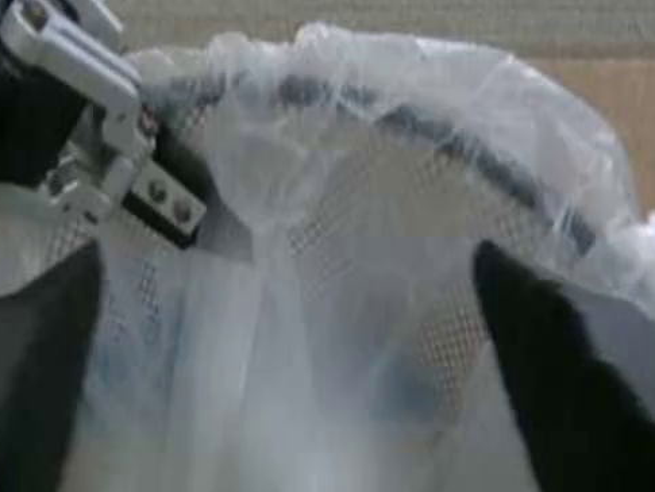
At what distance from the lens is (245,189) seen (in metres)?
0.184

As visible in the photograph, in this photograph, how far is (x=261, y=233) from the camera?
0.190 meters

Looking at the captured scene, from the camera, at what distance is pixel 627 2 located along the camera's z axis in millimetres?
1047

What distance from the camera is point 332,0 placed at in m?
0.908

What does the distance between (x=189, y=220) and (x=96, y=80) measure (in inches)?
1.90

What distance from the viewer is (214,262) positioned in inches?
7.47

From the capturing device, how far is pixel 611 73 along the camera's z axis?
3.018 ft

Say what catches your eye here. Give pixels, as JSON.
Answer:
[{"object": "bag liner", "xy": [293, 454]}]

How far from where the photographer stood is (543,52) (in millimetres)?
923

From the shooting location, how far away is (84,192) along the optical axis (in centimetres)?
14.4

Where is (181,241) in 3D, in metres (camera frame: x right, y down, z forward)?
(-0.042, -0.001, 0.183)

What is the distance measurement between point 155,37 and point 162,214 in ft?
2.193

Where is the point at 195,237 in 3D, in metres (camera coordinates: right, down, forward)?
(-0.038, -0.002, 0.183)
